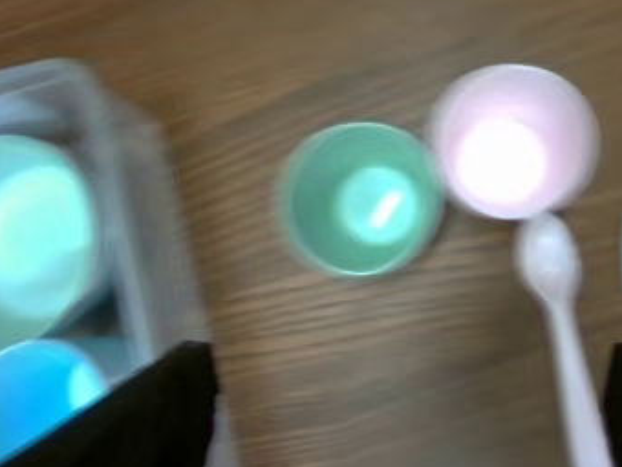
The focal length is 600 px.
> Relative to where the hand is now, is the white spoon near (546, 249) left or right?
Right.
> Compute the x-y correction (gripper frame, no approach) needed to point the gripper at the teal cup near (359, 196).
Left by 2.8 cm, down by 10.6 cm.
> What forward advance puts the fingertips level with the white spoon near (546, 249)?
Roughly 22.7 cm.
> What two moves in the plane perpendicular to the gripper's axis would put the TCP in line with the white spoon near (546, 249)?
Right by 8.5 cm, down by 12.4 cm.
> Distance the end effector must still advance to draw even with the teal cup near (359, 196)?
Roughly 25.9 cm.
